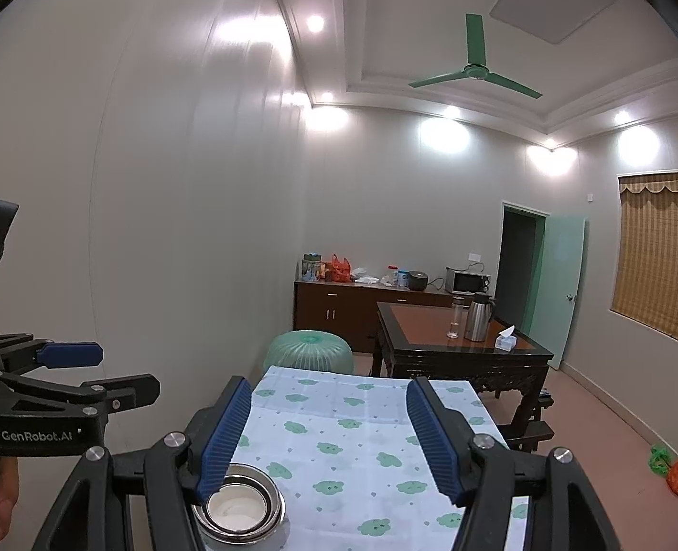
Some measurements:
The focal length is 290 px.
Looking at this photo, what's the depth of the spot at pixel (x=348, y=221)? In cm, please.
348.8 cm
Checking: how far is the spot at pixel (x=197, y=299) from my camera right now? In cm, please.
100.9 cm
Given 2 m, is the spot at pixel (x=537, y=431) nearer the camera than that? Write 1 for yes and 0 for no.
1
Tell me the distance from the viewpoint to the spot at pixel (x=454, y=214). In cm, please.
345.7 cm
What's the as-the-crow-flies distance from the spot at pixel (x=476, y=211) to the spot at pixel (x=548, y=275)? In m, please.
1.384 m
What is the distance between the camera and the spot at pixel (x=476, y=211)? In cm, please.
344.5 cm
